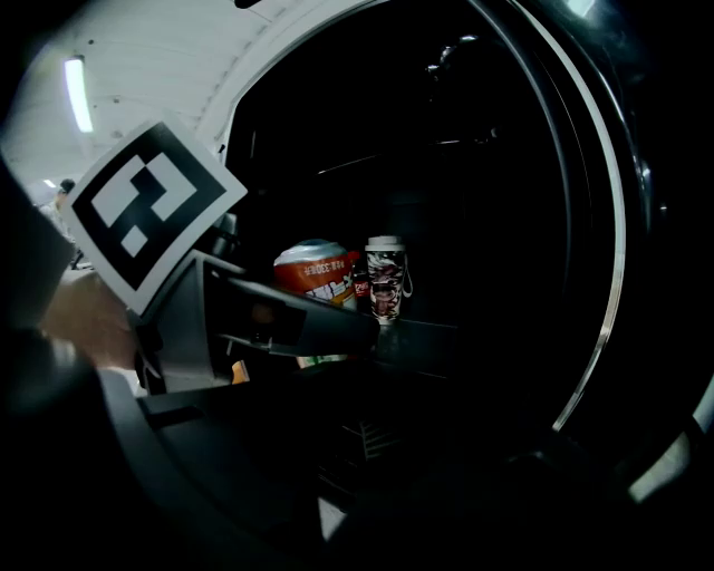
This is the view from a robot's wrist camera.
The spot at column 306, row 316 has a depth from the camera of 0.095 m.
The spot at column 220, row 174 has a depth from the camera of 0.060 m.
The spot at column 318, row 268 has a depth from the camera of 0.119 m.
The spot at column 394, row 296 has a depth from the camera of 0.342 m.
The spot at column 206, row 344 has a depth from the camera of 0.060 m.
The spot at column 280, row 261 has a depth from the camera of 0.122 m.
